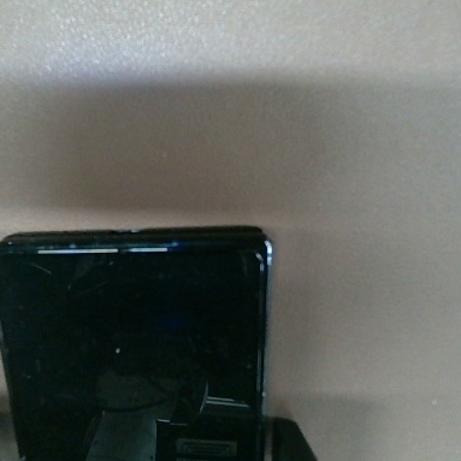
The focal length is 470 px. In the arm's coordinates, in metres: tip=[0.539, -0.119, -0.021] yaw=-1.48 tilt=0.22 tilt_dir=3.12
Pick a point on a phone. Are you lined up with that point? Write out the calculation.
Phone: at (131, 329)
Going straight down, the gripper lands at: (139, 431)
Gap right in the picture ≈ 0.002 m
Gap up in the picture ≈ 0.053 m
Picture right, in the arm's axes = (cos(yaw), sin(yaw)) = (cos(-1.48), sin(-1.48)) = (0.091, -0.996)
Picture up, in the arm's axes = (-sin(yaw), cos(yaw)) = (0.996, 0.091)
Move = gap right * picture right + gap up * picture up = 0.002 * (0.091, -0.996) + 0.053 * (0.996, 0.091) = (0.053, 0.003) m
Goal = tip + move = (0.539, -0.119) + (0.053, 0.003) = (0.592, -0.116) m
Distance to move = sqrt(0.053^2 + 0.003^2) = 0.053 m
Lined up (within 0.02 m)? 0.053 >= 0.02, so no
